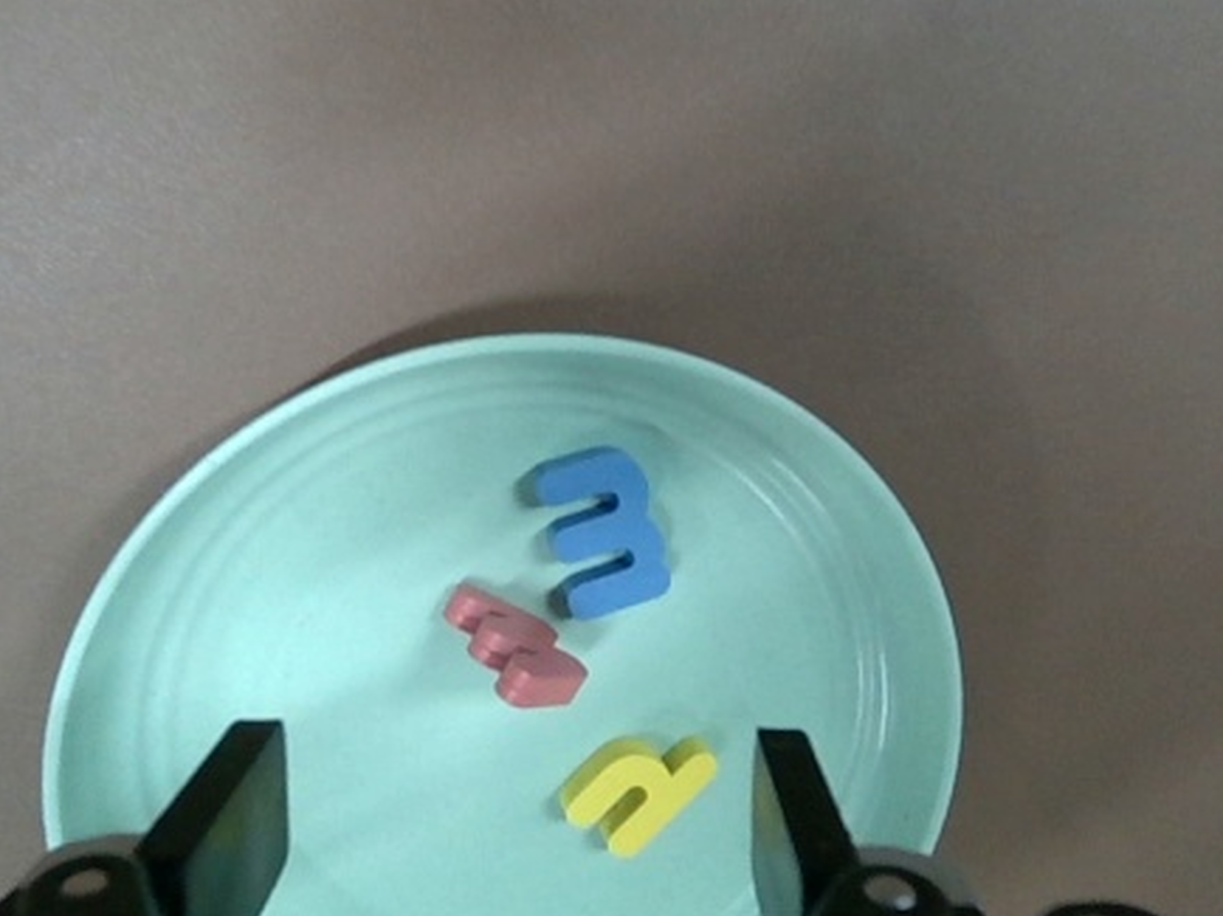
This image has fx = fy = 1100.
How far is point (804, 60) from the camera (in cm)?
23.7
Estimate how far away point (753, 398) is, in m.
0.225
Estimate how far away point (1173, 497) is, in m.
0.281
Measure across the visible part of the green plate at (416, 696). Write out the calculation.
True span ≈ 19.4 cm
Edges: (54, 696), (959, 696)
Span in pixels = 959 - 54 = 905 px
